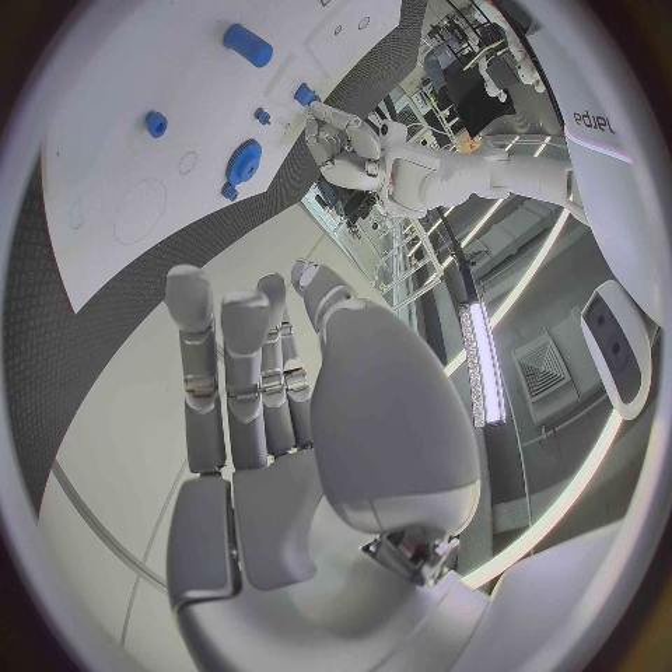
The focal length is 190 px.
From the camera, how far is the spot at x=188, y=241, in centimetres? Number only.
24.0

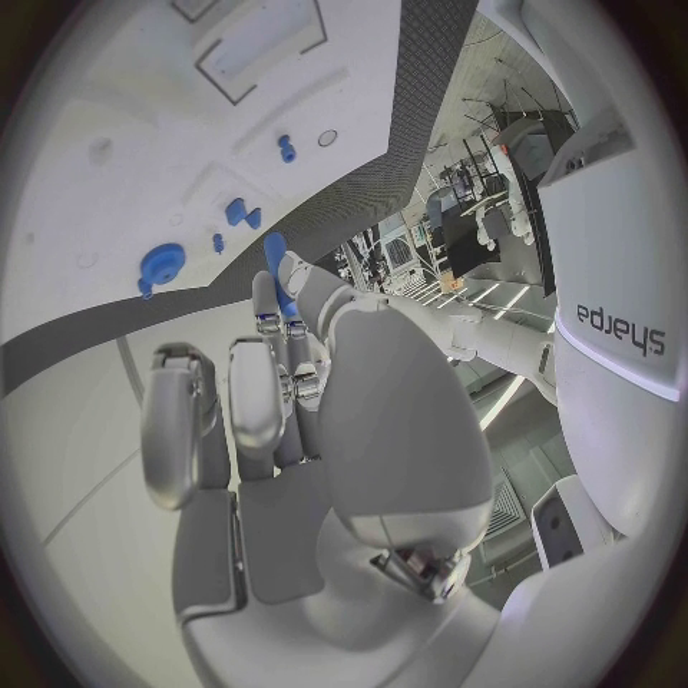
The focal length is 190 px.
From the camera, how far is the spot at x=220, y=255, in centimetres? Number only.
27.5

